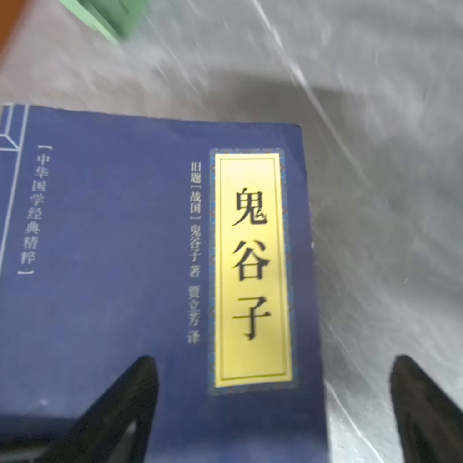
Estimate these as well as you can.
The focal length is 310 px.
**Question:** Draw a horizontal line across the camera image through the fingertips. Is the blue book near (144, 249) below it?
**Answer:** No.

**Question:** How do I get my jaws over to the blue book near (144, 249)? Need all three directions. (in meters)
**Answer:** 0.050 m left, 0.013 m up and 0.042 m forward.

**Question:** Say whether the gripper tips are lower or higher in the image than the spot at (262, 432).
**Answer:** Higher.

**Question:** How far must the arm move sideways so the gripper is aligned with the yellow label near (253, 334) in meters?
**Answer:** 0.006 m left.

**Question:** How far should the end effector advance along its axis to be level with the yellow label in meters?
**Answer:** Approx. 0.025 m.

